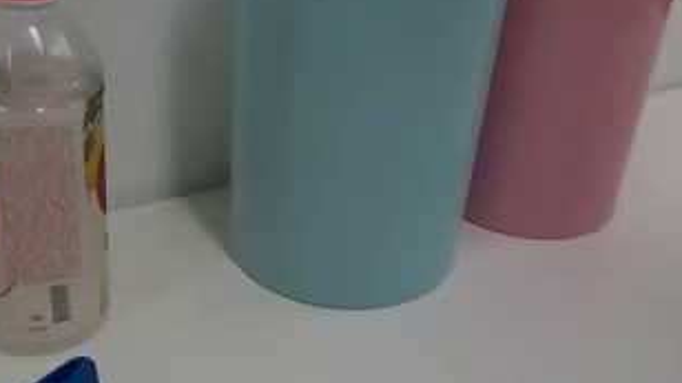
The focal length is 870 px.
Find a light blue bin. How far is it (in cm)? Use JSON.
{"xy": [364, 60], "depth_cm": 44.1}
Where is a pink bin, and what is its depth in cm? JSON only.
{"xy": [590, 1], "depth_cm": 53.2}
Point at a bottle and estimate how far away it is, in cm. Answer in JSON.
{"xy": [27, 98], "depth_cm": 39.1}
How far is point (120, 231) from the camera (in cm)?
55.9
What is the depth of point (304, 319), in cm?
49.6
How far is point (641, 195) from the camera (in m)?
0.688
